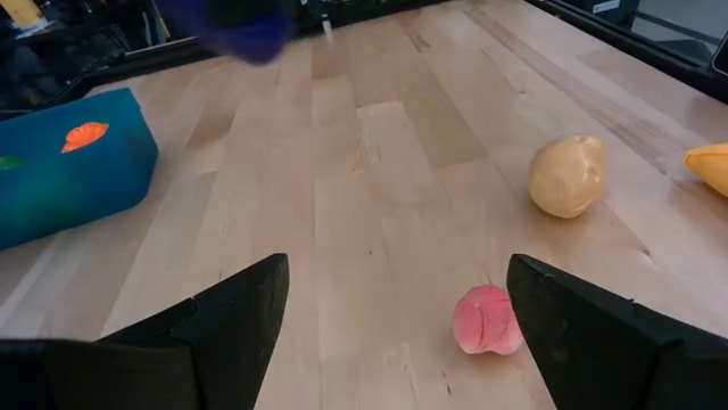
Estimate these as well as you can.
[request] If I'm the end effector, what's the offset to the potato at (567, 171) from my fingertips?
[reply] 4.1 inches to the right / 0.2 inches up / 4.3 inches forward
